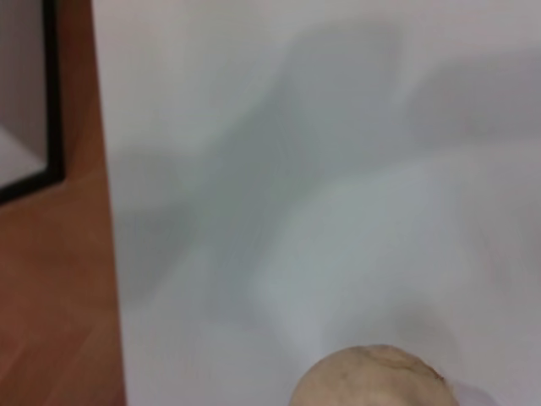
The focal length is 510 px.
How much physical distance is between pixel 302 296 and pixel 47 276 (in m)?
1.185

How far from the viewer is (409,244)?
0.958ft

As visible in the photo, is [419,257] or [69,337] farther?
[69,337]

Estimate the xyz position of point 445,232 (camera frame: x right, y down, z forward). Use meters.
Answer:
(0.095, 0.016, 0.290)

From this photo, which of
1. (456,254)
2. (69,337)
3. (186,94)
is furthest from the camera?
(69,337)

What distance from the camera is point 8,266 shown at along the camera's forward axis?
1.353m

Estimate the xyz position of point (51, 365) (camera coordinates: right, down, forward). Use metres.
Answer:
(-0.521, 0.376, 1.201)

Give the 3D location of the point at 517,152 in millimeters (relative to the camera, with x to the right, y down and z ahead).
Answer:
(140, -30, 299)

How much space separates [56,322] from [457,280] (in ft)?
3.878

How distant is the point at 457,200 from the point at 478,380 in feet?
0.321

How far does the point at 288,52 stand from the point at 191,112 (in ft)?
0.273

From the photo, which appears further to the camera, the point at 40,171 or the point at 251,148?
the point at 40,171

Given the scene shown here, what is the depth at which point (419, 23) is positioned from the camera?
35.6 centimetres

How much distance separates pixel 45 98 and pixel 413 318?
142.6cm

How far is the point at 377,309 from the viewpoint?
28.0 cm

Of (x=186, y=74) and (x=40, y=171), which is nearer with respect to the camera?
(x=186, y=74)

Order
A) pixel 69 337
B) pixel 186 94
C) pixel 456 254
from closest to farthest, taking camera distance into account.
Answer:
pixel 456 254, pixel 186 94, pixel 69 337

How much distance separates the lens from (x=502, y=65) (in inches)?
12.82

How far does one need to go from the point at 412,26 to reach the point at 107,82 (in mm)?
232

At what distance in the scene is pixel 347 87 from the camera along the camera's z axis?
34.7cm

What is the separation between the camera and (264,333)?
28.9 centimetres

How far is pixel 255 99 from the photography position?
36.2 cm

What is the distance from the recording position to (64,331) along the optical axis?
123.2 centimetres
